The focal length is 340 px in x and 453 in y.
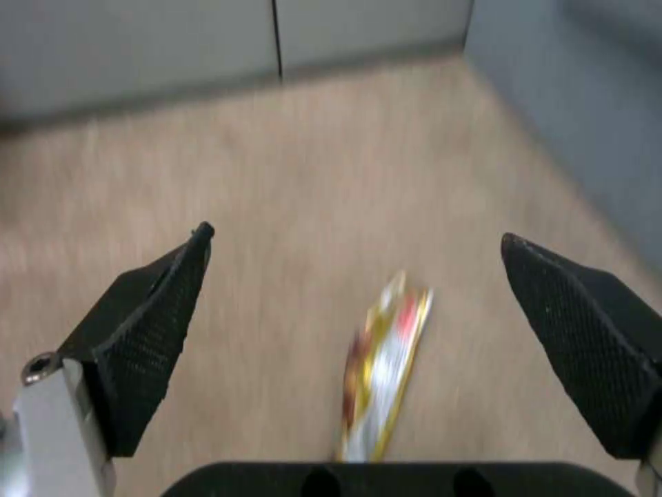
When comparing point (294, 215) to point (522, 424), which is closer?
point (522, 424)

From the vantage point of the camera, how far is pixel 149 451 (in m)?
0.299

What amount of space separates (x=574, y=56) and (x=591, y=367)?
1.614ft

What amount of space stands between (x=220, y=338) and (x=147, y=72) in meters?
0.454

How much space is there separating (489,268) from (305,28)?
47.2 centimetres

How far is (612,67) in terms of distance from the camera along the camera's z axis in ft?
1.300

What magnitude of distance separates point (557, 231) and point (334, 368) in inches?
13.17

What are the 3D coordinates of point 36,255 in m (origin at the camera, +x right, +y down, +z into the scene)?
(-0.373, 0.006, 0.419)

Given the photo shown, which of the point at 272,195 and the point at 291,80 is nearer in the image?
the point at 272,195

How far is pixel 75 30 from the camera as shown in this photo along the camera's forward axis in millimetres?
543

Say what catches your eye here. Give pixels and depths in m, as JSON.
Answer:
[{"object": "wrapper", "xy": [383, 376], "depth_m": 0.318}]

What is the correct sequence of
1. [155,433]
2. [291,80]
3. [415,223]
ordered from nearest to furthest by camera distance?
[155,433]
[415,223]
[291,80]

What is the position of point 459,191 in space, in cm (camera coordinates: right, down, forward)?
(18.8, -6.4, 48.7)

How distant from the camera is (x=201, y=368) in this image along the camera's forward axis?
342mm

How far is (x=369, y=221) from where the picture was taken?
455 millimetres

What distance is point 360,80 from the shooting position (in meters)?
0.667

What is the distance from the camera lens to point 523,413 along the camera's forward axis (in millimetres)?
319

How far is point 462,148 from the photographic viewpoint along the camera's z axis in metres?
0.543
